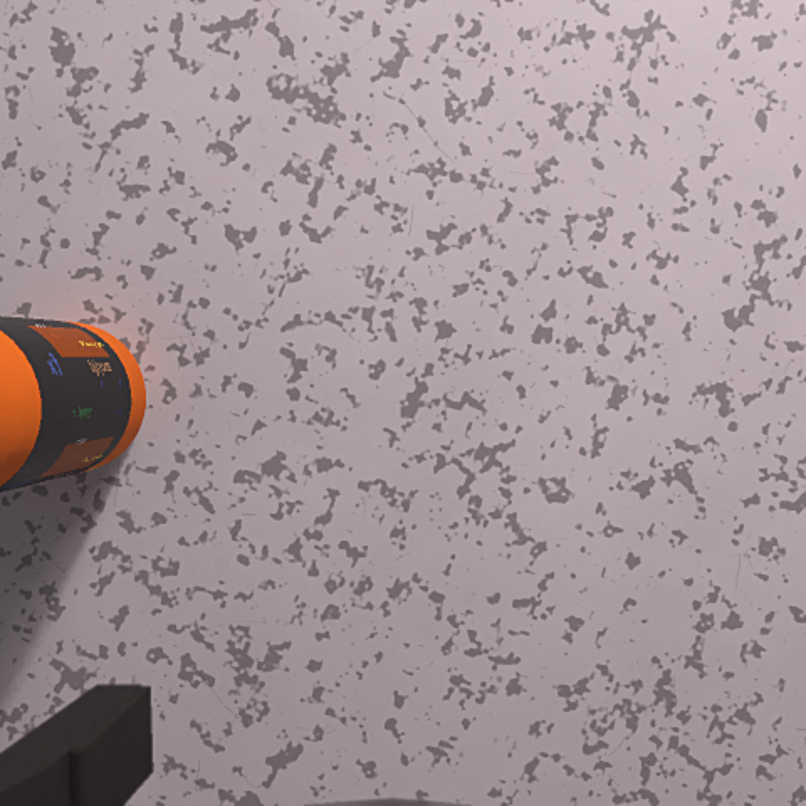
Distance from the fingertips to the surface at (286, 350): 27.6 cm.
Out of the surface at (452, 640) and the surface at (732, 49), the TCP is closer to the surface at (452, 640).
